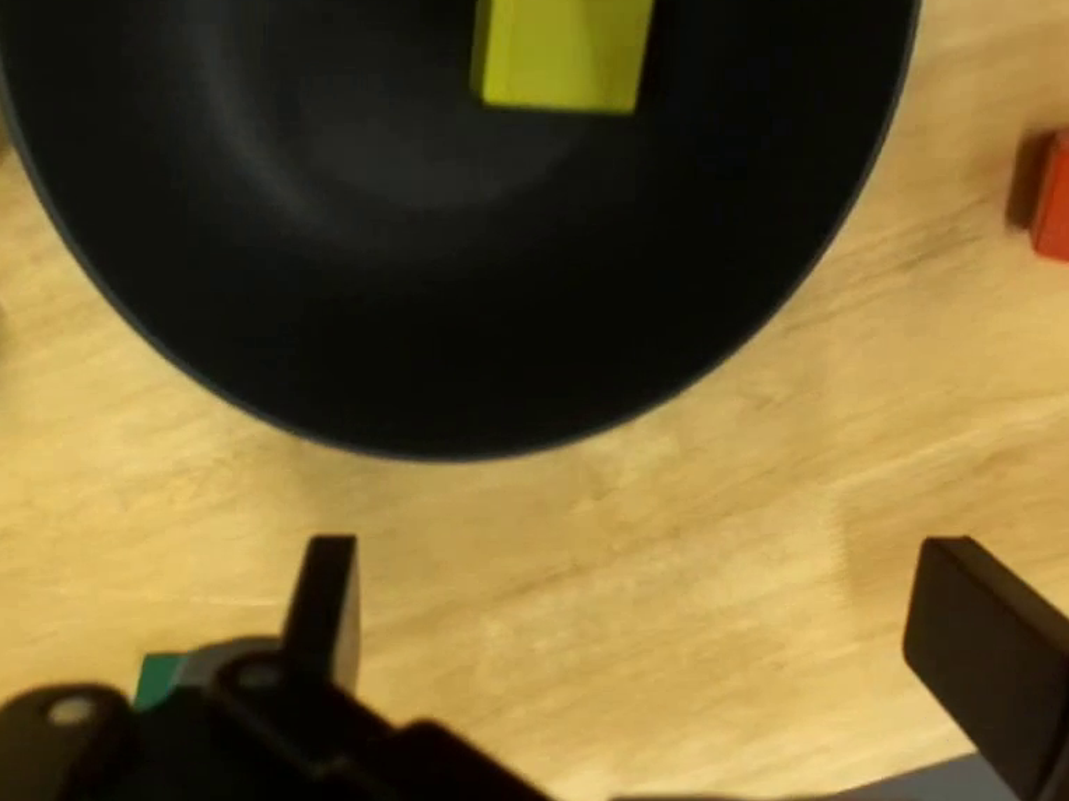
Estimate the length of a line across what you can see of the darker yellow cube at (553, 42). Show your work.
Real size ~ 3.7 cm
Edges: (474, 39), (645, 47)
Size in pixels = sqrt((645 - 474)**2 + (47 - 39)**2) = 171 px
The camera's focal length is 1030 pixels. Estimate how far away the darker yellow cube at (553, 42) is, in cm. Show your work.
Depth = focal length * real size / size in pixels = 1030 * 3.7 / 171 = 22.3 cm
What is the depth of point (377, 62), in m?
0.243
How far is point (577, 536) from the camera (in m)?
0.325
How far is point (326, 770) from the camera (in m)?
0.093
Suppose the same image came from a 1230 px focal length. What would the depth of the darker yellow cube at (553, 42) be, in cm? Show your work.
Depth = focal length * real size / size in pixels = 1230 * 3.7 / 171 = 26.6 cm
